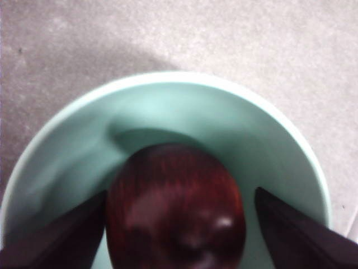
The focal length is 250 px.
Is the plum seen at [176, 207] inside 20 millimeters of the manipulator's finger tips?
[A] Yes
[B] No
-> B
